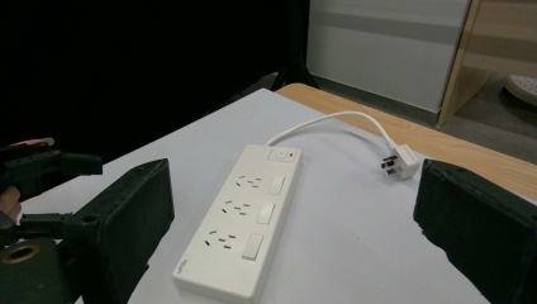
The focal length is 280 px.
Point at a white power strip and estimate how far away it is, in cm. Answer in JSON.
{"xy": [221, 270], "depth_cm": 26.4}
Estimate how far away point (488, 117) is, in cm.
140.4
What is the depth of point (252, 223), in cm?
30.2
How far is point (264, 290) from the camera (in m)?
0.267
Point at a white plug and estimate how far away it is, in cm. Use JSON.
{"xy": [402, 162], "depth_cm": 33.8}
